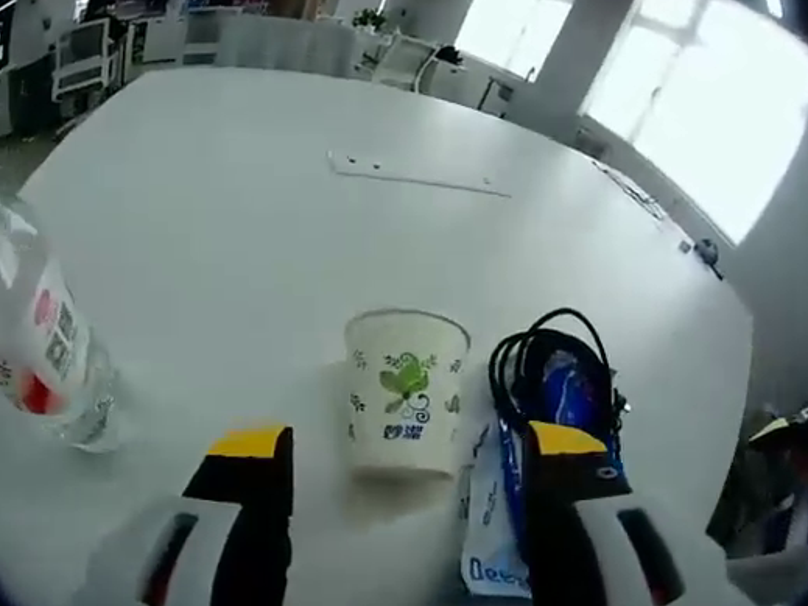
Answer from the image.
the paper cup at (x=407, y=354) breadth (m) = 0.054
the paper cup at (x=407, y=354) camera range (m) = 0.154
